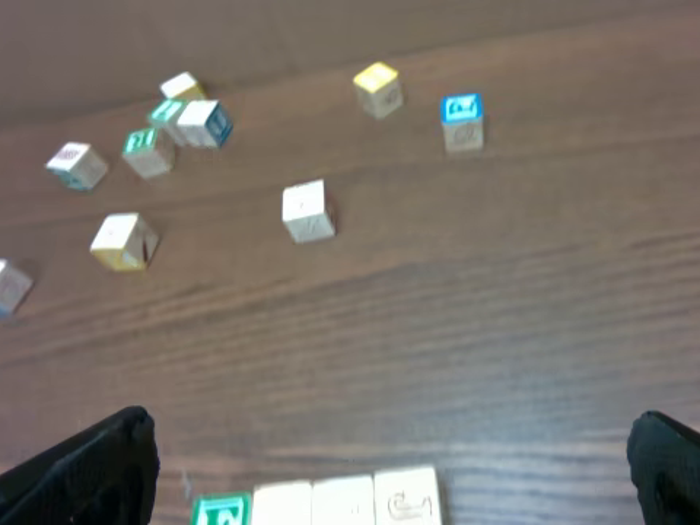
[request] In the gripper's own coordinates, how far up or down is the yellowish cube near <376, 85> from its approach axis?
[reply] up 40 mm
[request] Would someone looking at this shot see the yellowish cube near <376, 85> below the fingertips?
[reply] no
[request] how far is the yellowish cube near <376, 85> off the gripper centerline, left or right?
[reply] left 25 mm
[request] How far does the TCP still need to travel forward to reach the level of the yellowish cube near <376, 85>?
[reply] 350 mm
